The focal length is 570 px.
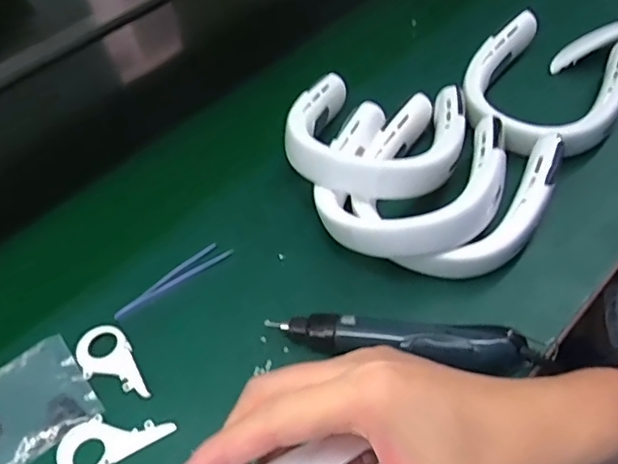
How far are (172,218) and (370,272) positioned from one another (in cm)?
22.5

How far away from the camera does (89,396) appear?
52.2 centimetres

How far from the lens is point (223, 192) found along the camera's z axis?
62.6 centimetres

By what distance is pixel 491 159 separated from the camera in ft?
1.80

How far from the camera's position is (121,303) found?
1.910 ft

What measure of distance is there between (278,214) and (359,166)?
102 millimetres

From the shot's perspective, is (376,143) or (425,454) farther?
(376,143)

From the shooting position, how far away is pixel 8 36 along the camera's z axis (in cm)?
148.6

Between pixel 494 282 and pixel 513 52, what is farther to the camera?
pixel 513 52

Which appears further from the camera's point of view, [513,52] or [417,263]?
[513,52]

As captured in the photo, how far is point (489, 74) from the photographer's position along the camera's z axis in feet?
2.29

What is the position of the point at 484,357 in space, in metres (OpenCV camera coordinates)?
(0.150, 0.107, 0.470)

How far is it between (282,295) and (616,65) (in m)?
0.49

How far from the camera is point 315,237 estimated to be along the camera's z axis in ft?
1.93

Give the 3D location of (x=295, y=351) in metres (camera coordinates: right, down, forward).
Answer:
(-0.013, 0.112, 0.528)

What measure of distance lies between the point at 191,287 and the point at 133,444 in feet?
0.54

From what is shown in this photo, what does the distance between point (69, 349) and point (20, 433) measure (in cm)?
8.3

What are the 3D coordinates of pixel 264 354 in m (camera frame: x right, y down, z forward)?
(-0.042, 0.115, 0.533)

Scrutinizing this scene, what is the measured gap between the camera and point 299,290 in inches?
22.75

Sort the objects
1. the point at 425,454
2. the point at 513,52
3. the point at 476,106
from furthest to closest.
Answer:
the point at 513,52
the point at 476,106
the point at 425,454

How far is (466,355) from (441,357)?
0.070ft

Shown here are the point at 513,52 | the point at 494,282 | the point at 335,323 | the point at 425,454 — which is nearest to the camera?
the point at 425,454

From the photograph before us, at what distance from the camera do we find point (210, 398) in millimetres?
509
